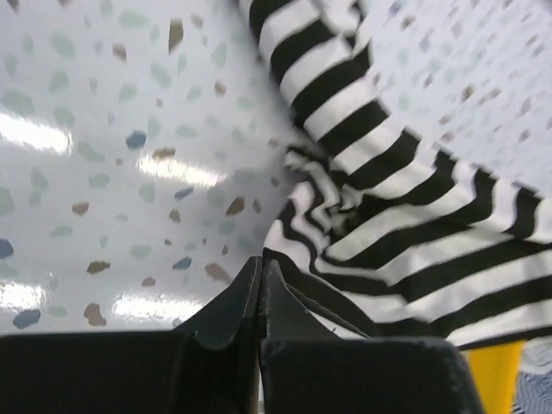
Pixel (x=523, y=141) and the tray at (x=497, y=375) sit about 33 centimetres from each other.
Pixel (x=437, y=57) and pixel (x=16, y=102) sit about 43 centimetres from each other.
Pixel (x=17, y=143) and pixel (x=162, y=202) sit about 10 centimetres from each other.
